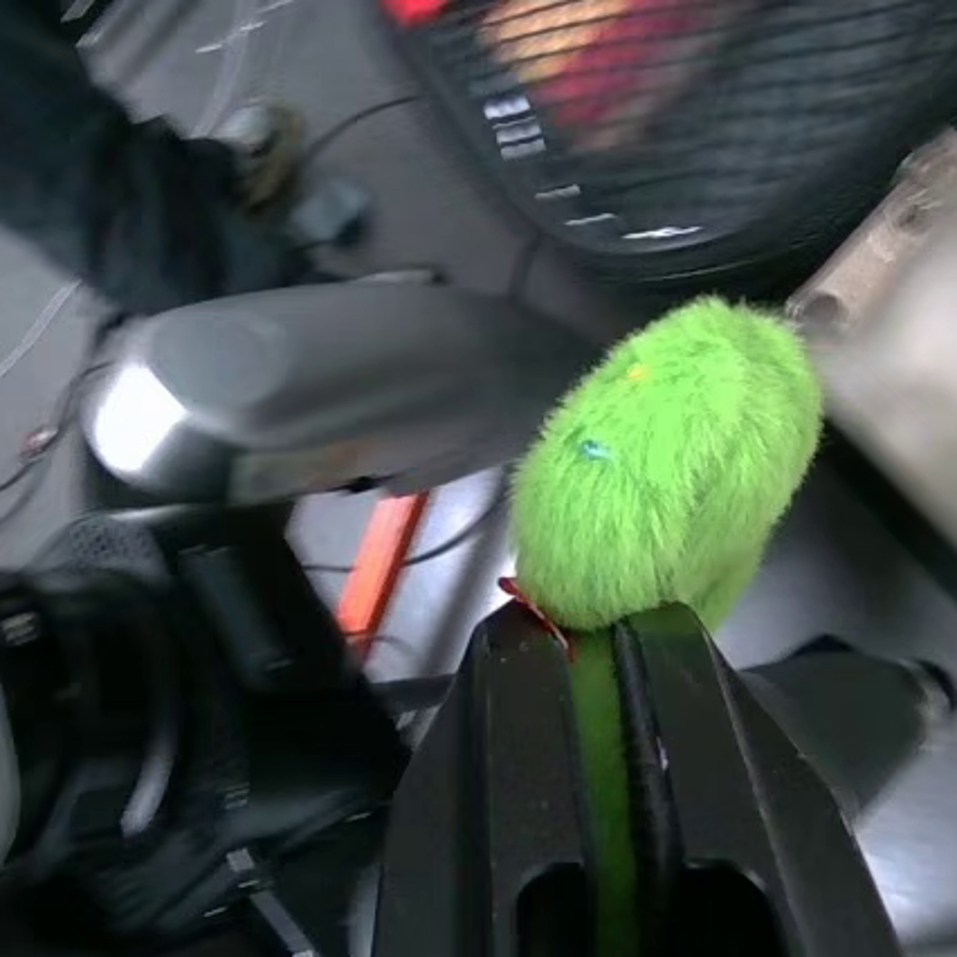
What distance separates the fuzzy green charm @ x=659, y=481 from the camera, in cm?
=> 8.5 cm
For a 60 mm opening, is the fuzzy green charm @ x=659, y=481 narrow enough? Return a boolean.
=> True
